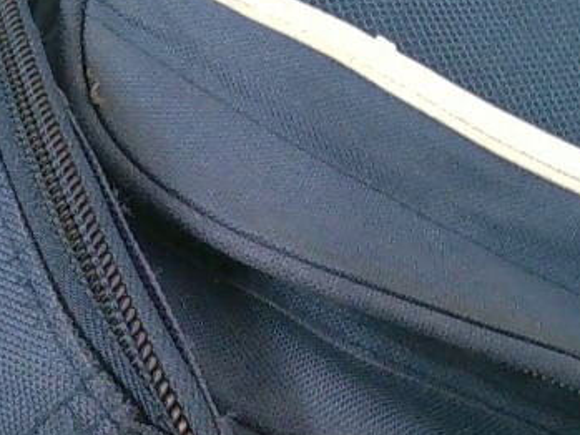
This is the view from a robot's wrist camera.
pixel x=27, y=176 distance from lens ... 8.9 centimeters.
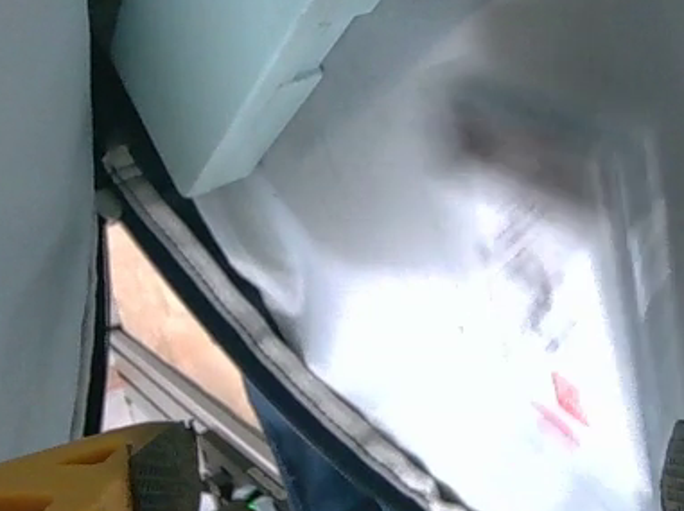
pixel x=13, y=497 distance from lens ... 7.8 centimeters.
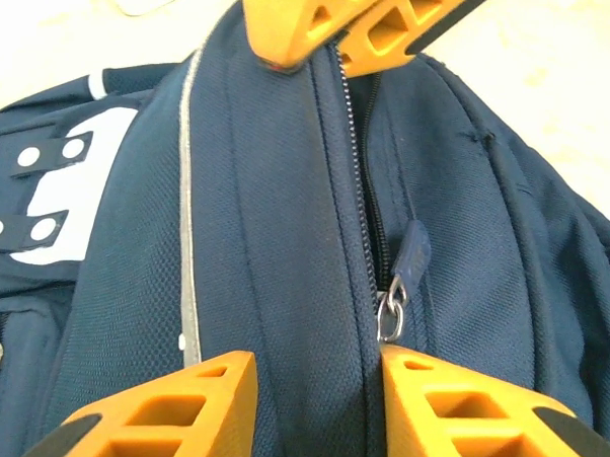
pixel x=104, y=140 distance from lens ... 23.8 centimeters.
